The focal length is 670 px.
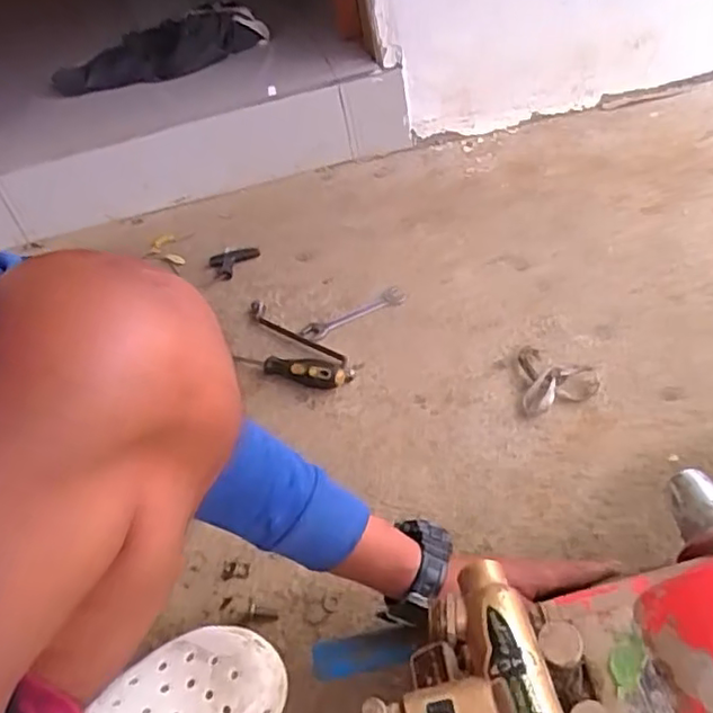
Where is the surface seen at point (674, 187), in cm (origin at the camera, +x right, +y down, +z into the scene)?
(51.1, -27.3, 104.0)

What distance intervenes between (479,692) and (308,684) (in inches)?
13.78

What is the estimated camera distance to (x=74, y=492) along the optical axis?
0.270 metres

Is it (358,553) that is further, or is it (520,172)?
(520,172)

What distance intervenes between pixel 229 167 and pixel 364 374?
25.61 inches

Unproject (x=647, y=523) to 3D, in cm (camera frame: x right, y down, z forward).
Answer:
(28.3, 16.0, 66.1)

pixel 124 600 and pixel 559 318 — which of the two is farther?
pixel 559 318

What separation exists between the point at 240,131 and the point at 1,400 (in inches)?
42.58

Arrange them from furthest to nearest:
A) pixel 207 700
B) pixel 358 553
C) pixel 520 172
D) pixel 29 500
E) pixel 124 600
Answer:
pixel 520 172, pixel 207 700, pixel 358 553, pixel 124 600, pixel 29 500

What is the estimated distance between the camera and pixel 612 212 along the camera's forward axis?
1.030 m

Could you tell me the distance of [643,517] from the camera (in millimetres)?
666

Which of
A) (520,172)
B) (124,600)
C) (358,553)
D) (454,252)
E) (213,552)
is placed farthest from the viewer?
(520,172)

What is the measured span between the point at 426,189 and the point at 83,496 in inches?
37.14

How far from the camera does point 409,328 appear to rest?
0.910 m

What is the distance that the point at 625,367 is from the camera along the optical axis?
79.6cm

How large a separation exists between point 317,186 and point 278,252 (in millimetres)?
209

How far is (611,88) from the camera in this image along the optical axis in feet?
4.478

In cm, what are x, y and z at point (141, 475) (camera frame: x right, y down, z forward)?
(-8.6, 4.7, 28.2)

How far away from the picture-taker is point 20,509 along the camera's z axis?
0.878 ft

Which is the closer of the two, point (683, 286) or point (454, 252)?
point (683, 286)

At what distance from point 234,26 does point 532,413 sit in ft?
3.235

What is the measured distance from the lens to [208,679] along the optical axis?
0.584m

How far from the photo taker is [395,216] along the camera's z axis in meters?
1.082
